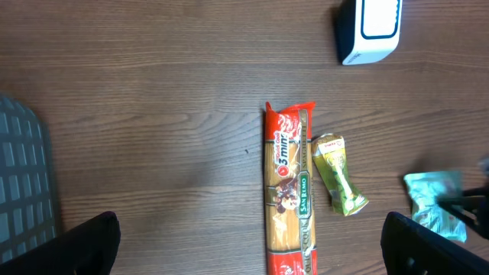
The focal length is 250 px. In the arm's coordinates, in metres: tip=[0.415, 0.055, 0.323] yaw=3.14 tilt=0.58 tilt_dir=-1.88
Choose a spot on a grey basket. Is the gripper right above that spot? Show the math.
Grey basket: at (29, 226)
Going straight down, the gripper lands at: (206, 176)
Gap right in the picture ≈ -0.205 m
Gap up in the picture ≈ -0.051 m
Picture right, in the arm's axes = (cos(yaw), sin(yaw)) = (cos(3.14), sin(3.14)) = (-1.000, 0.002)
Picture up, in the arm's axes = (-sin(yaw), cos(yaw)) = (-0.002, -1.000)
Move = gap right · picture right + gap up · picture up = -0.205 · (-1.000, 0.002) + (-0.051) · (-0.002, -1.000) = (0.205, 0.051) m
Goal = tip + move = (0.415, 0.055) + (0.205, 0.051) = (0.620, 0.106) m
Distance to move = √(0.205² + 0.051²) = 0.211 m
Lined up (within 0.02 m)? 0.211 ≥ 0.02, so no
